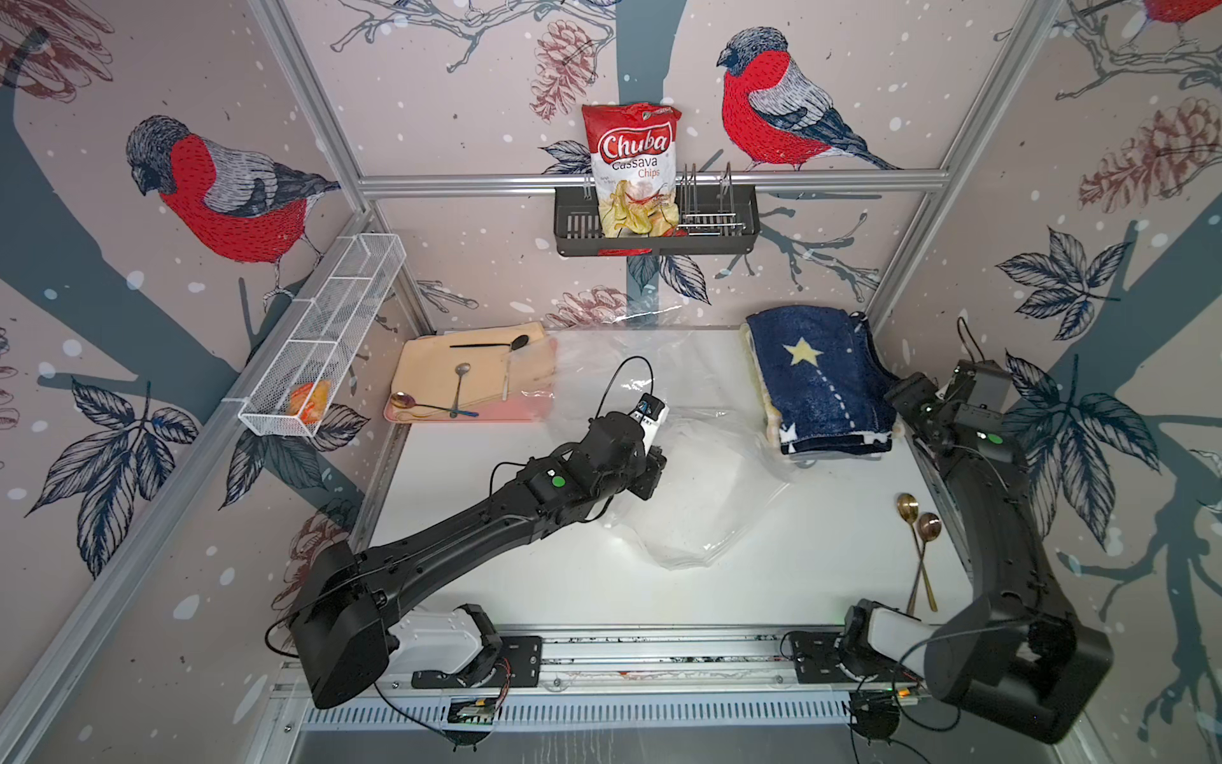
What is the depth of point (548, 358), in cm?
117.6
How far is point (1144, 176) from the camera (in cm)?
60.6
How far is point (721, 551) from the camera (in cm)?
85.0
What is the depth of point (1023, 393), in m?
0.800
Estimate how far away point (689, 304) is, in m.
1.236
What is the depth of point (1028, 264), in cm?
77.8
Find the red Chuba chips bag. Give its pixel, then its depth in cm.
(633, 160), 83.1 cm
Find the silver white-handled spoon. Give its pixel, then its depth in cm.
(510, 353), 116.6 cm
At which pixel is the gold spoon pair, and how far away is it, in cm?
(907, 505), 89.9 cm
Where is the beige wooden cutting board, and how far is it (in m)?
(503, 360), 1.167 m
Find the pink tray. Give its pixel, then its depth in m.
(501, 372), 1.146 m
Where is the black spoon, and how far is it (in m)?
(519, 342), 1.203 m
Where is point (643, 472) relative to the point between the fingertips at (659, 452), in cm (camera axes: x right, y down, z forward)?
-3.1, 1.2, -9.6
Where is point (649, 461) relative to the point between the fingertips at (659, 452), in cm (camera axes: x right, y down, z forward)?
-2.2, -0.5, -10.2
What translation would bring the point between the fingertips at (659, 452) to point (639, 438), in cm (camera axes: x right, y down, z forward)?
-4.0, -5.3, -19.4
